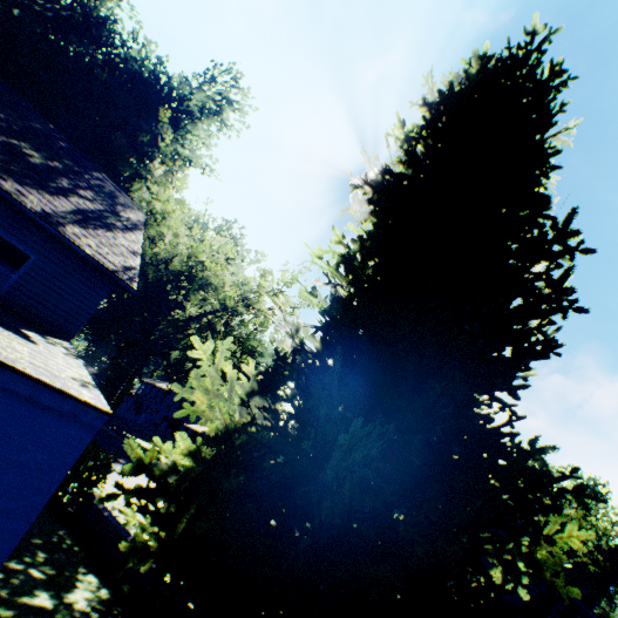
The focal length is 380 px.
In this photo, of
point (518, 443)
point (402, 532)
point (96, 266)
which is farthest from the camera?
point (96, 266)

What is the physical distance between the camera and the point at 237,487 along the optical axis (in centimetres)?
444

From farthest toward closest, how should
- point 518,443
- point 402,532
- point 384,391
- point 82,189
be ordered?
point 82,189 → point 384,391 → point 518,443 → point 402,532

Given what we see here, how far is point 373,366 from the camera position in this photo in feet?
19.4

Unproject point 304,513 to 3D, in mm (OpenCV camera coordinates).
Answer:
(-49, 3147, 5588)

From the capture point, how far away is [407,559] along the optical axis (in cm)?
404

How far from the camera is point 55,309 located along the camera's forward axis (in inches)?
449

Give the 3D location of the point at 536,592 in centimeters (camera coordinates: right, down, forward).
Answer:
(1290, 1604, 1969)

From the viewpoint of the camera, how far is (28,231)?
35.8 feet

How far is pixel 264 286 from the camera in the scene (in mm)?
22673

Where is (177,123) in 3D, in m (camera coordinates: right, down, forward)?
(-8.97, -12.74, 27.31)

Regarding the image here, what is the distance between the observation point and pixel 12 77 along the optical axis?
16.7 meters

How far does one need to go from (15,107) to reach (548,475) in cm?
1854

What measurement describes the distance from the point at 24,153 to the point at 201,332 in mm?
9944

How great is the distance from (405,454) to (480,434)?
6.23 ft

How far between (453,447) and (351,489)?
1.95m

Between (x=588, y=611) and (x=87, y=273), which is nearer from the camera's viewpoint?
(x=87, y=273)

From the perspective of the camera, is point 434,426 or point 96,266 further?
point 96,266

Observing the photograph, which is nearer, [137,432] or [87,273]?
[87,273]

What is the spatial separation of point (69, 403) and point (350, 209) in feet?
25.1

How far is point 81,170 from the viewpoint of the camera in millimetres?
15278

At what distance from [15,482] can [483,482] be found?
25.4ft

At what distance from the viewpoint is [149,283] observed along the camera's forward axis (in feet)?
149
